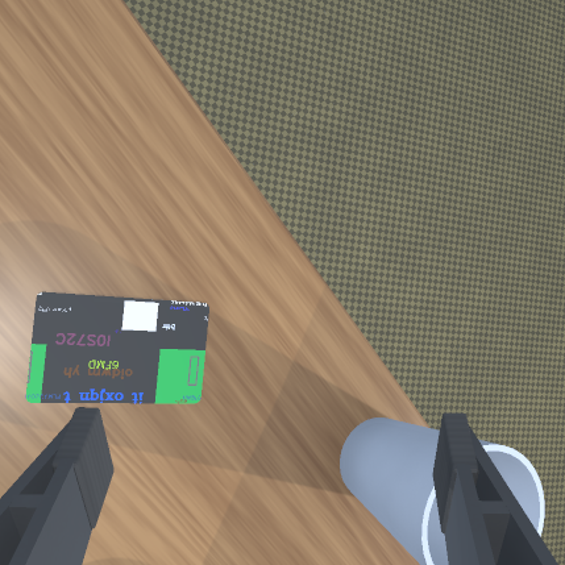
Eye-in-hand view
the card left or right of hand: left
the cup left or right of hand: right
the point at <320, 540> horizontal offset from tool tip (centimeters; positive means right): 0.6
